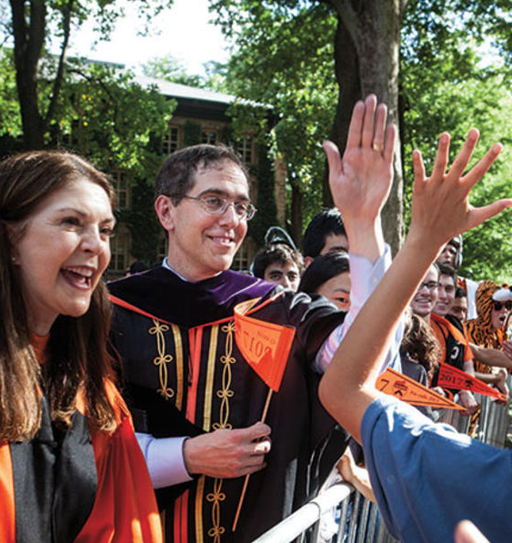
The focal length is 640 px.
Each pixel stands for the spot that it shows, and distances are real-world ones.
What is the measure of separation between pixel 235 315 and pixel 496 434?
4.47m

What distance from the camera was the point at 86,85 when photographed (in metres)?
17.8

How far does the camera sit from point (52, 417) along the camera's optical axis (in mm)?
1827

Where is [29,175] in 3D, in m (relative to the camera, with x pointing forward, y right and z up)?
(1.91, -0.68, 0.29)

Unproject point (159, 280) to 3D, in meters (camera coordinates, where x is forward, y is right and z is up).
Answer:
(2.75, -0.42, -0.04)

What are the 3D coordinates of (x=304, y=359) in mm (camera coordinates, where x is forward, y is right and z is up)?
(2544, 193, -354)

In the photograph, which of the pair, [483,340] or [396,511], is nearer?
[396,511]

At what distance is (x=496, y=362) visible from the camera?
6.15 meters

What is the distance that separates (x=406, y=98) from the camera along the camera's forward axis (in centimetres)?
1679

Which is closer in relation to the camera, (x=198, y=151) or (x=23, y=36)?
(x=198, y=151)

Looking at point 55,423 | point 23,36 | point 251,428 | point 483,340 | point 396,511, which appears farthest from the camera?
point 23,36

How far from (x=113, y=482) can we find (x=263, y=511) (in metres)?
0.68

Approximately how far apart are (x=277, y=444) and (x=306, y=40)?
15768 millimetres

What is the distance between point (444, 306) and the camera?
5680 millimetres

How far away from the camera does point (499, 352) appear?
20.5 feet

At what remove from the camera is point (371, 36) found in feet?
33.7

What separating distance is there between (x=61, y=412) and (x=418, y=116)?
2204 centimetres

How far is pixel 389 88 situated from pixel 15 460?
9.52 meters

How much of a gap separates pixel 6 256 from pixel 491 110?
30.3 m

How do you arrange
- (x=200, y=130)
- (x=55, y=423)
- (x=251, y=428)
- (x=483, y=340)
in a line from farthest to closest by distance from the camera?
1. (x=200, y=130)
2. (x=483, y=340)
3. (x=251, y=428)
4. (x=55, y=423)

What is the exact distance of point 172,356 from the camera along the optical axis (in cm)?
255

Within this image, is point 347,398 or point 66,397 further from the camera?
point 66,397

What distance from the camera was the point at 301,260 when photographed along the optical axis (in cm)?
538
